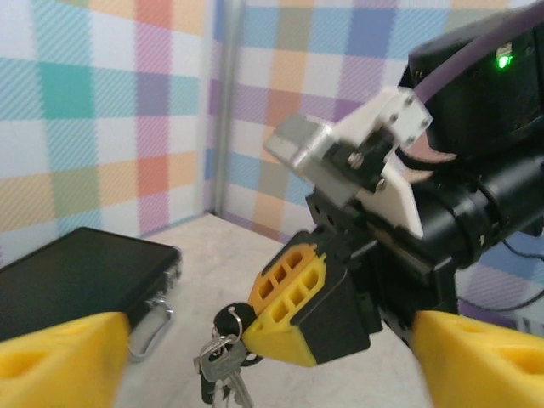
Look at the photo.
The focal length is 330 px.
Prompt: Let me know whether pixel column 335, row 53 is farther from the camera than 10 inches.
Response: Yes

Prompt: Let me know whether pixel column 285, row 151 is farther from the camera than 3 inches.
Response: Yes

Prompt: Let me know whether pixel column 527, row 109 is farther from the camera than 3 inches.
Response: Yes

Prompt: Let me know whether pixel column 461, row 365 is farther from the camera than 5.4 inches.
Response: No

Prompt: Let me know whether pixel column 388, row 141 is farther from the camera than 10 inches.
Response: No

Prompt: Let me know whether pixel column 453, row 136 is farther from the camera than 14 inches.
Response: No

